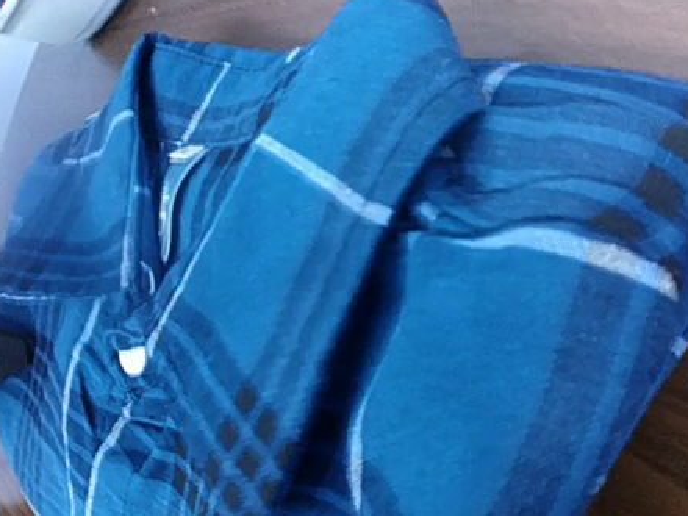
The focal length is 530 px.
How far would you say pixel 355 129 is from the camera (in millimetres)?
104

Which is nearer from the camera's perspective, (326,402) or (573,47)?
(326,402)

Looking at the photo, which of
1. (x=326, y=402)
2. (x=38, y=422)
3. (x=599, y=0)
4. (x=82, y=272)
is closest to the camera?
(x=326, y=402)

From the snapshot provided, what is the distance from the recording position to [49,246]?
17.7 cm

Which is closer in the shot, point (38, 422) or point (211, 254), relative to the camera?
point (211, 254)

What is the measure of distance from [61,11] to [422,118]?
1.019ft

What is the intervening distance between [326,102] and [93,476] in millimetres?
136

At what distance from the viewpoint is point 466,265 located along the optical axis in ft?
0.273

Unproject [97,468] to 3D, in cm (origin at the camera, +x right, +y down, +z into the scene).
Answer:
(-8.1, 6.6, 15.0)

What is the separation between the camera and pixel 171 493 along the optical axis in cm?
13.1

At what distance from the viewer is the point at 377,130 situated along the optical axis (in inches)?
3.98

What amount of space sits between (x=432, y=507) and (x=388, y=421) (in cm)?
1.6

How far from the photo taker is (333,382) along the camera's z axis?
0.101 metres

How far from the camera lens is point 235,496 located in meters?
0.109

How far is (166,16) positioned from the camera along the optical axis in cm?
27.1

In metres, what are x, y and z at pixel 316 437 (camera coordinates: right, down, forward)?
(-0.006, 0.035, 0.101)

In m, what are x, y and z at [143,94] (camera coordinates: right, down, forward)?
(-0.074, -0.060, 0.179)

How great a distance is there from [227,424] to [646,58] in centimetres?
13.4

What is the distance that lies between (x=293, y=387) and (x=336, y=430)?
0.012 metres

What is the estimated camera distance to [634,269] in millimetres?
67

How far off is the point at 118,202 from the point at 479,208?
12.4 cm

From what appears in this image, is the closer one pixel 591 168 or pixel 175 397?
pixel 591 168

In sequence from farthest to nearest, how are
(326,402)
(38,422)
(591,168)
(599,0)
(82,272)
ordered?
(38,422), (82,272), (599,0), (326,402), (591,168)
